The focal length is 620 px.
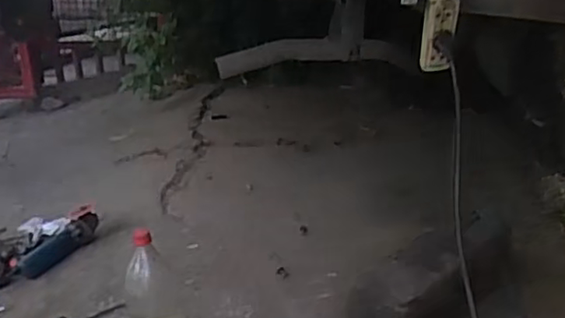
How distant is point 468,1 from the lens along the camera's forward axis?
0.994 metres

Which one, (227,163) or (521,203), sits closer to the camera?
(521,203)

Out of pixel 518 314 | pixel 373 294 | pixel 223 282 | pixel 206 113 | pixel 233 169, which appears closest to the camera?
pixel 373 294

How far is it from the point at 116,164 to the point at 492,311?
1568 millimetres

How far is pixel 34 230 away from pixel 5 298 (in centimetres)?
39.6

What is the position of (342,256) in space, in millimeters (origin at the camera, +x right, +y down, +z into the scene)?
(161, 258, 1646)

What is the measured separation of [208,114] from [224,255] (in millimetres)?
1423

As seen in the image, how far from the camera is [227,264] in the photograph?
1.547 metres

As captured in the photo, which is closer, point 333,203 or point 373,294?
point 373,294

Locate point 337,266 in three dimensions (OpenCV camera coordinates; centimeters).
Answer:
(13.7, 26.8, 154.8)

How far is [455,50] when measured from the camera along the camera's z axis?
7.619ft

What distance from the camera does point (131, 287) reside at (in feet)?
3.652

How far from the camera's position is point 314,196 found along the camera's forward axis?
6.583 ft

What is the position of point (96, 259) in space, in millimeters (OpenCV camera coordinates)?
(-509, 277, 1734)

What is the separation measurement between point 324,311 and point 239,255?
315 mm

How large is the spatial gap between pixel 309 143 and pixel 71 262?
1.129m

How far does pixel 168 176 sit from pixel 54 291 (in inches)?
26.46

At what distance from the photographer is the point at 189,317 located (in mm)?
1339

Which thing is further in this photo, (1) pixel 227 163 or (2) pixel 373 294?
(1) pixel 227 163

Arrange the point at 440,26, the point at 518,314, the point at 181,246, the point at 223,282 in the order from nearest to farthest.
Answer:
1. the point at 440,26
2. the point at 518,314
3. the point at 223,282
4. the point at 181,246

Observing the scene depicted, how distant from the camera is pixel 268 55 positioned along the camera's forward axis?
5.601ft

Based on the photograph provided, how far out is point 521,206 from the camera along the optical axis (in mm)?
1978

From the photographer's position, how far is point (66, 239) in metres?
1.772
